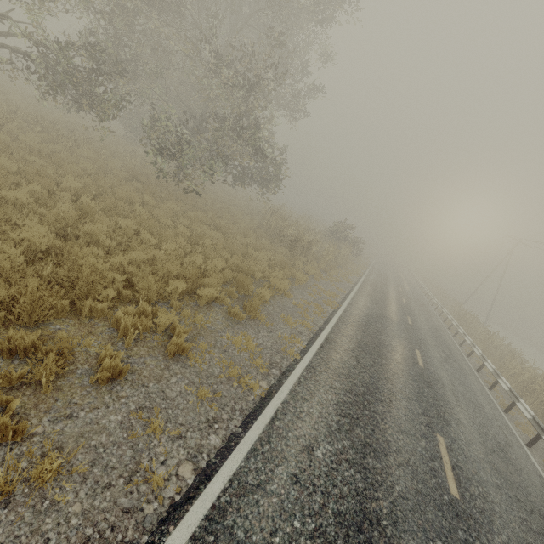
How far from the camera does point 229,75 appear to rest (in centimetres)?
1380

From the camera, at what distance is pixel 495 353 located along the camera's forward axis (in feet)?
68.1

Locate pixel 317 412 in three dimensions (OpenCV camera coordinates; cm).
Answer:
(90, 279, 540)

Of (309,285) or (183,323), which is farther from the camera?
(309,285)

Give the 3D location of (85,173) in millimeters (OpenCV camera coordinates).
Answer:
(-7797, -4103, 11367)

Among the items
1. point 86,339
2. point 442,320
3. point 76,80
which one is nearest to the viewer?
point 86,339

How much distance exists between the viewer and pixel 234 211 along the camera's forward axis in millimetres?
19594

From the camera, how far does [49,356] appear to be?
3549 mm

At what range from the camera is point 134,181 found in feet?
46.1

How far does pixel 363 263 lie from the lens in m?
32.8

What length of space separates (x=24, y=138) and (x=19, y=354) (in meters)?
11.4

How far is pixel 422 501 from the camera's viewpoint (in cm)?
464

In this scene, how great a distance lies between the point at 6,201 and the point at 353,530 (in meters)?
9.73

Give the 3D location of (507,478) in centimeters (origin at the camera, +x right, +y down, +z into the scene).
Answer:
(569, 501, 658)

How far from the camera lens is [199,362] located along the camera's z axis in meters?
5.27

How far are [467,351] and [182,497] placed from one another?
20573 mm

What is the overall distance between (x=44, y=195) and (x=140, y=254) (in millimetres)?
3204

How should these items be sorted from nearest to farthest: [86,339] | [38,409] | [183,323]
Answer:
1. [38,409]
2. [86,339]
3. [183,323]

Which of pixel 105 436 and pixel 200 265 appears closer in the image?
pixel 105 436

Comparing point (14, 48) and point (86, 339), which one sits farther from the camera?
point (14, 48)

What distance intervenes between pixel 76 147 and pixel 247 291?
11.4 m

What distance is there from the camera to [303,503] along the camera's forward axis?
3662 mm

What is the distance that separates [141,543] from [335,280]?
1556cm
